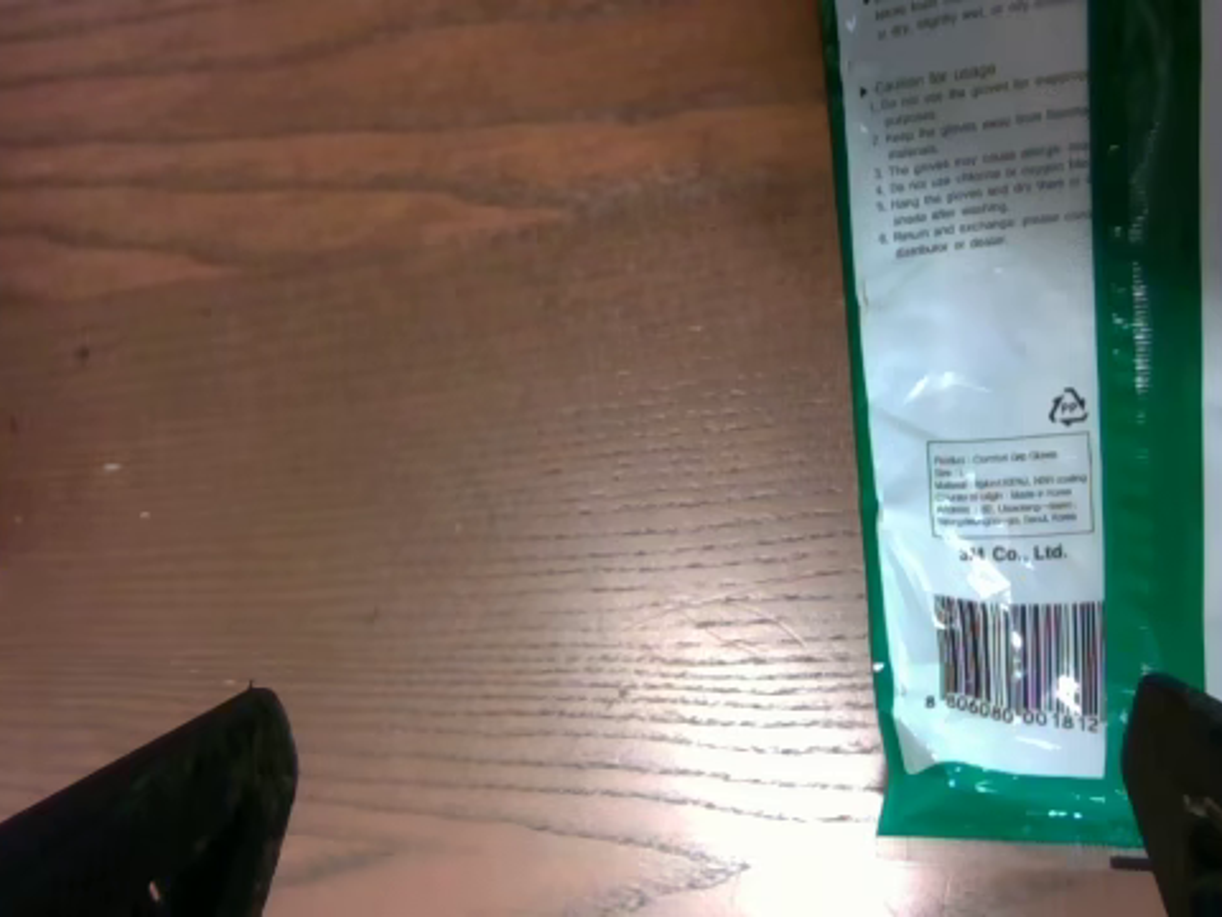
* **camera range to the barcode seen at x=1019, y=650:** 19.0 centimeters
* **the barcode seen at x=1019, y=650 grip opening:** 3.5 centimeters
